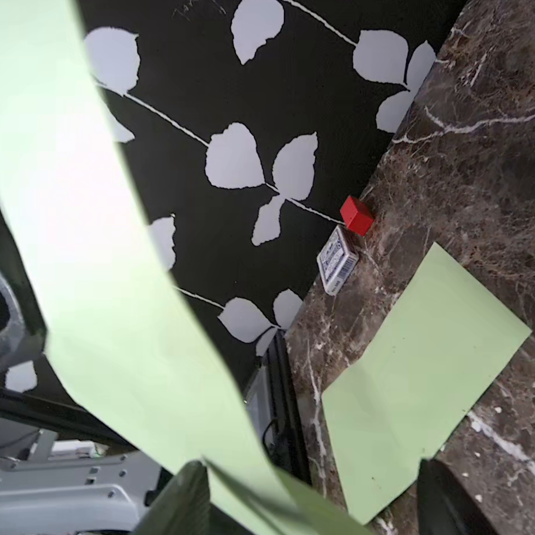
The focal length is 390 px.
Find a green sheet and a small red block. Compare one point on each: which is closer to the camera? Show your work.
Green sheet: at (399, 400), depth ~ 35.2 cm
Small red block: at (356, 214), depth ~ 53.4 cm
Compare the depths: 35.2 < 53.4
Answer: green sheet
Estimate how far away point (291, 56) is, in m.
0.578
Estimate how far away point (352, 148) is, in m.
0.636
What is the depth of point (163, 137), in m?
0.585
